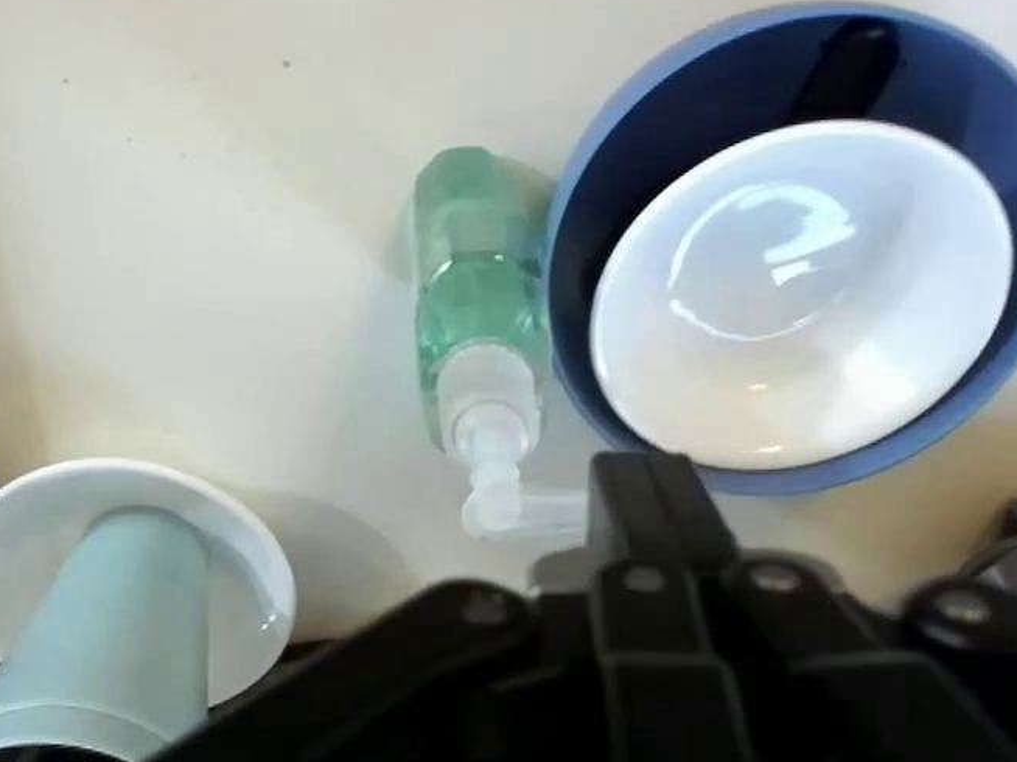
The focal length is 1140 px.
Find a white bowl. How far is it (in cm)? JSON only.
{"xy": [806, 296], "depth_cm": 41.0}
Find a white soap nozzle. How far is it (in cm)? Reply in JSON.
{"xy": [503, 484], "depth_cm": 30.0}
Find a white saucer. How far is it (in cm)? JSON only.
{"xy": [19, 543], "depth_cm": 47.0}
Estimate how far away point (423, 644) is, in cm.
11.4
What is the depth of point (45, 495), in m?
0.46
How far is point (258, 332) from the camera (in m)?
0.45
